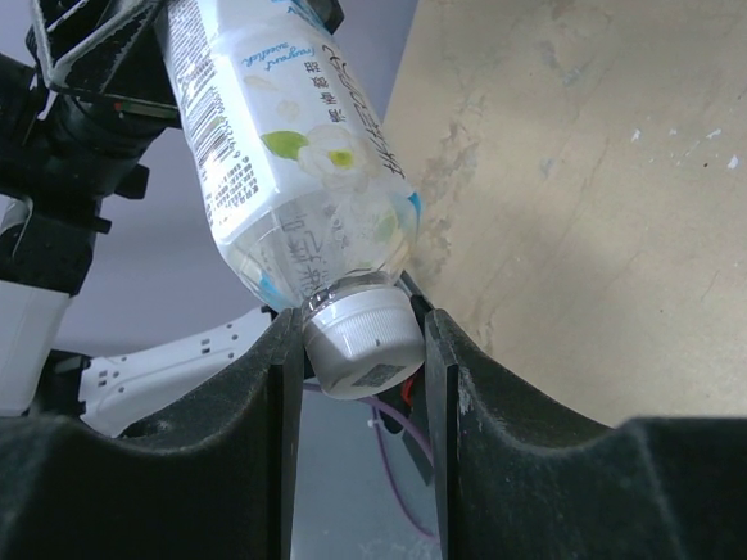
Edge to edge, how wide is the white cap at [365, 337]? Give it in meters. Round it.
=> 0.03 m.
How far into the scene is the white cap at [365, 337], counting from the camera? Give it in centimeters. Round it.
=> 13 cm.
